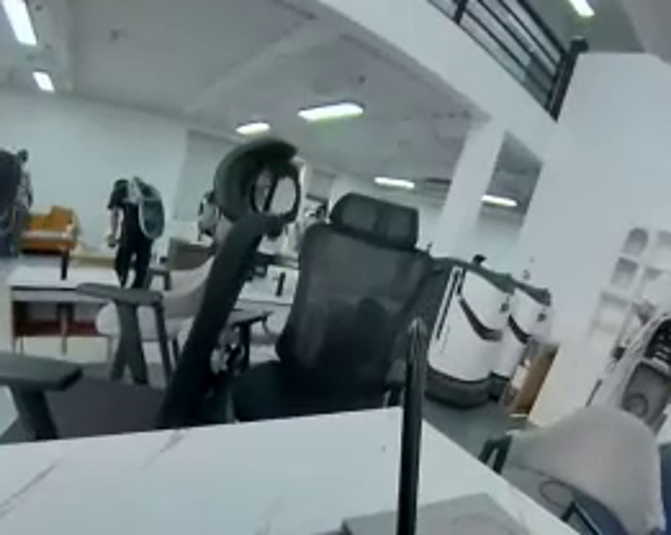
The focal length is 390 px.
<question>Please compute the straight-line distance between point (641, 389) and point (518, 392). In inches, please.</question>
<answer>40.9 in</answer>
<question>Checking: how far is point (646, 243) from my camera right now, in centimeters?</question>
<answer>261.8 cm.</answer>
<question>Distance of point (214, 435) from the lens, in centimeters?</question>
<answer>Approximately 41.7 cm.</answer>
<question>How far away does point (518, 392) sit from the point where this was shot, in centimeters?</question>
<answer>The camera is 276.0 cm from point (518, 392).</answer>
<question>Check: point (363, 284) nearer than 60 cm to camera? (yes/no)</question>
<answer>No</answer>
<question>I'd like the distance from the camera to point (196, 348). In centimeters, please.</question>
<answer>Close to 64.5 cm.</answer>
